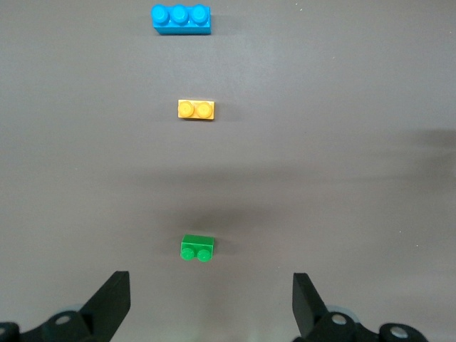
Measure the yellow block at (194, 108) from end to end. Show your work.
Real size ≈ 6.1 cm
Opposite edges: (178, 108), (214, 110)
Size in pixels = √((214 − 178)² + (110 − 108)²) = 36 px
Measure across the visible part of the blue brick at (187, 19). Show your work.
Real size ≈ 9.1 cm
Opposite edges: (152, 19), (209, 19)
Size in pixels = 209 − 152 = 57 px
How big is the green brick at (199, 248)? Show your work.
Real size ≈ 6.1 cm
Opposite edges: (181, 246), (212, 250)
Size in pixels = √((212 − 181)² + (250 − 246)²) = 31 px
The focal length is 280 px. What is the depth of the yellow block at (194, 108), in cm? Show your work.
Distance from the camera = focal length × real size / size in pixels = 280 × 6.1 / 36 = 47.4 cm
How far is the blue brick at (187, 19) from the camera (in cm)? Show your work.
Distance from the camera = focal length × real size / size in pixels = 280 × 9.1 / 57 = 44.7 cm
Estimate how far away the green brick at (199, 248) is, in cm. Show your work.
Distance from the camera = focal length × real size / size in pixels = 280 × 6.1 / 31 = 55.1 cm
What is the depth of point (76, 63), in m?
0.497
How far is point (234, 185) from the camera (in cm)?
55.4
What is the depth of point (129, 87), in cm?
50.9
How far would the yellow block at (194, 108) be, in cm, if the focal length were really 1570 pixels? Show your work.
Distance from the camera = focal length × real size / size in pixels = 1570 × 6.1 / 36 = 266.0 cm
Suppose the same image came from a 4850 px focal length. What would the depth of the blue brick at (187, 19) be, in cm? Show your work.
Distance from the camera = focal length × real size / size in pixels = 4850 × 9.1 / 57 = 774.3 cm
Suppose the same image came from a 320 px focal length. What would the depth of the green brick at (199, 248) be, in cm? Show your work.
Distance from the camera = focal length × real size / size in pixels = 320 × 6.1 / 31 = 63.0 cm
